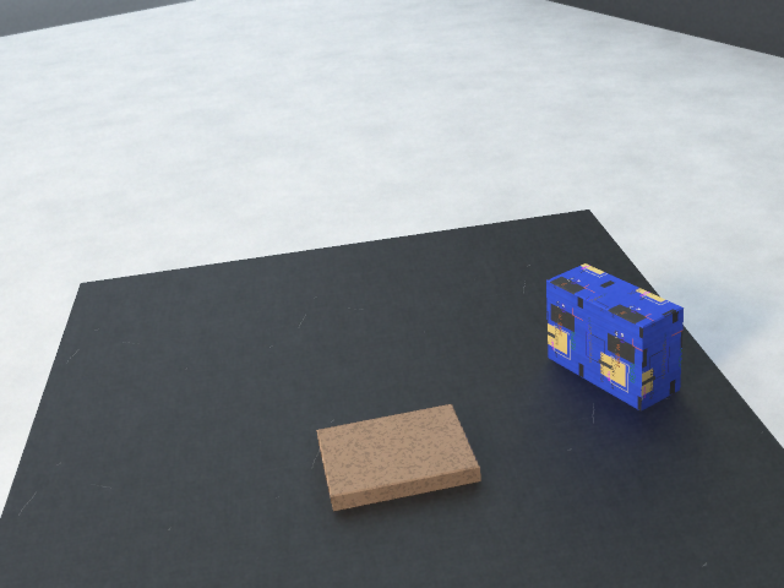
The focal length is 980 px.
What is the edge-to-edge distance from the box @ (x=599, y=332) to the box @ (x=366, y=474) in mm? 87 mm
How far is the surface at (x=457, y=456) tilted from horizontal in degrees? 0°
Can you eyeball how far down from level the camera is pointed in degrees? 28°
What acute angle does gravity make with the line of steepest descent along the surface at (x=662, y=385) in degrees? 0°
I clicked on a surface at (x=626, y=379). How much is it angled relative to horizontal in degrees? 90°
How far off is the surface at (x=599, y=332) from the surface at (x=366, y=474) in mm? 167 mm
